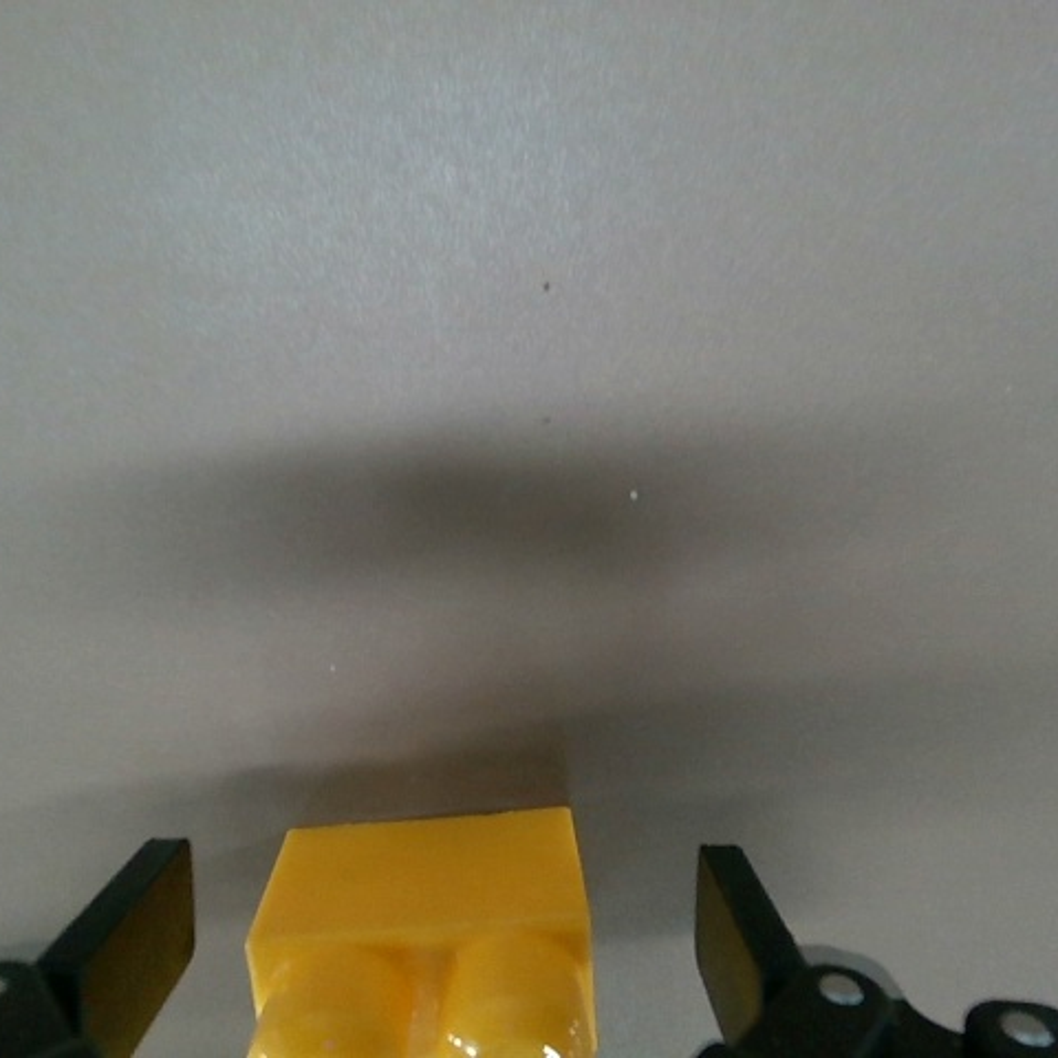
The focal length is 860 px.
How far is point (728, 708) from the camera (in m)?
0.18
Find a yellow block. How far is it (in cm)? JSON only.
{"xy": [419, 937], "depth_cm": 15.0}
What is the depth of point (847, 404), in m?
0.17
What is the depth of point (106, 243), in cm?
15.6
